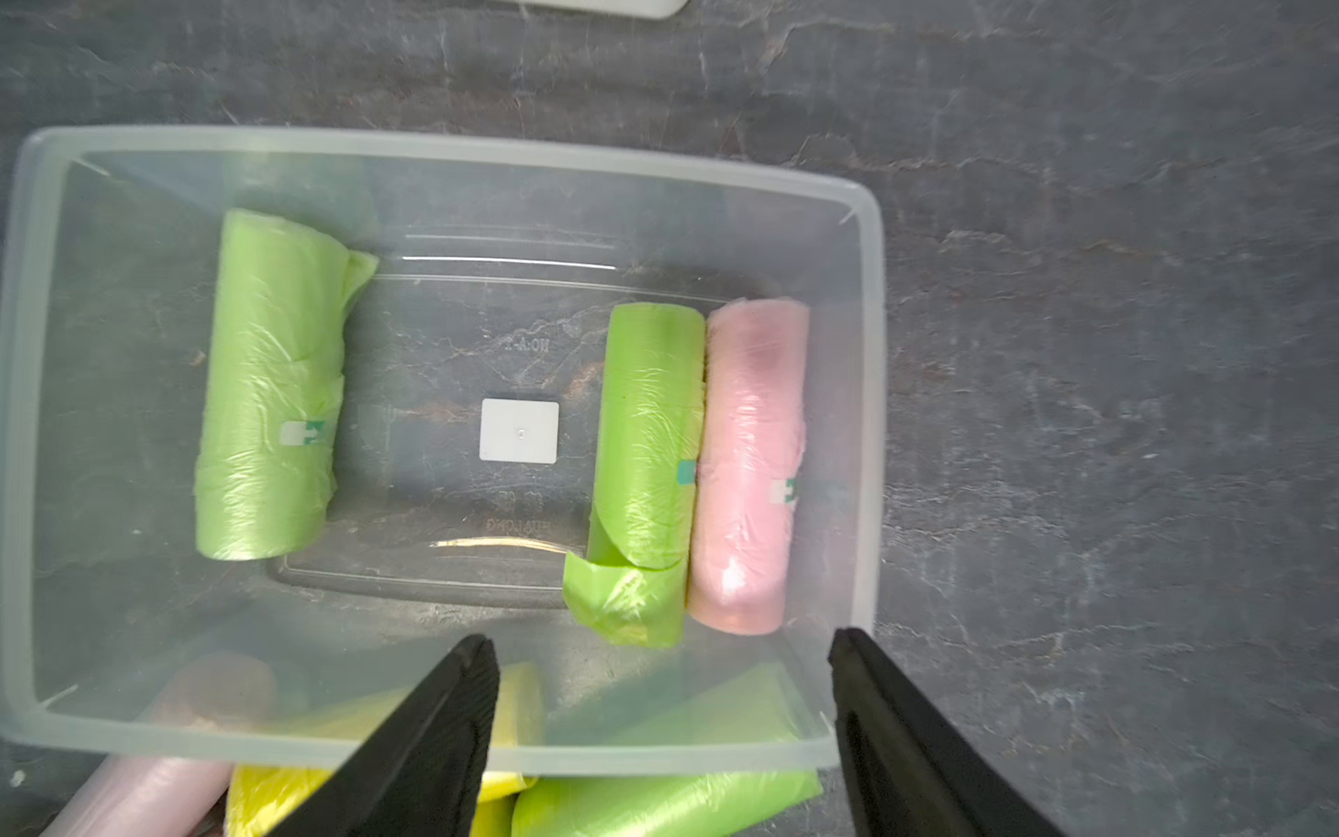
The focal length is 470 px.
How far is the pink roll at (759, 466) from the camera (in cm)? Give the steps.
Actual size ≈ 4.5 cm
Edges: (699, 462), (797, 469)
Size in pixels = √((797 - 699)² + (469 - 462)²) = 98 px
Distance = focal length · actual size / size in pixels = 470 · 4.5 / 98 = 21.6 cm
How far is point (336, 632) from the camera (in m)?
0.249
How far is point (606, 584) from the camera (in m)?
0.204
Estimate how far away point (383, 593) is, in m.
0.250
